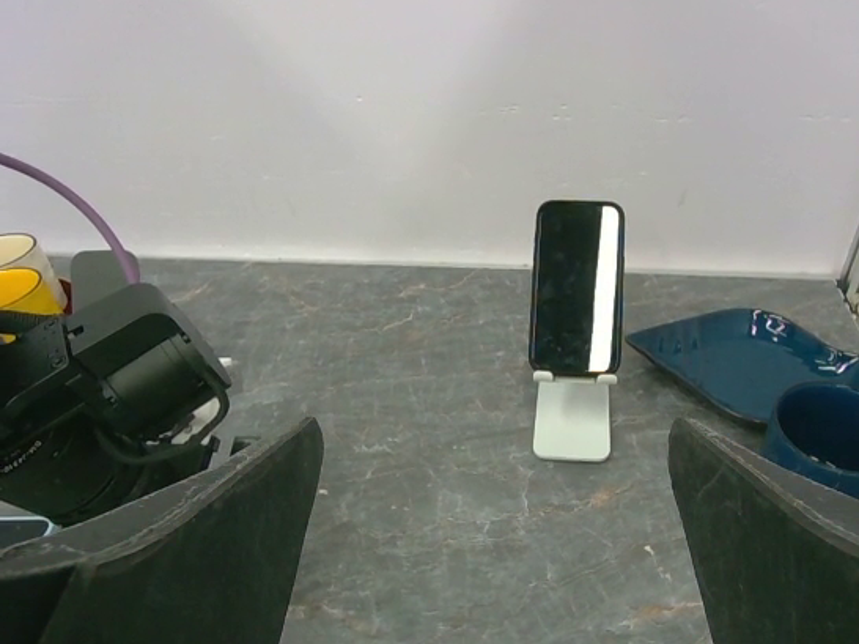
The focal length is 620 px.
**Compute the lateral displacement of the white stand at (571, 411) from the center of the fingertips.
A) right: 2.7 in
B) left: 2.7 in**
A

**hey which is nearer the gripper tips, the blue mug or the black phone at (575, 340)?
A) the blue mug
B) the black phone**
B

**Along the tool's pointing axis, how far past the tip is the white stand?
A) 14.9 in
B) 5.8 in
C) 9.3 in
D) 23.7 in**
C

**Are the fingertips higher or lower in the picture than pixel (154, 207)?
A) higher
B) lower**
B

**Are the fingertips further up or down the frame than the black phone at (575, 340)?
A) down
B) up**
A

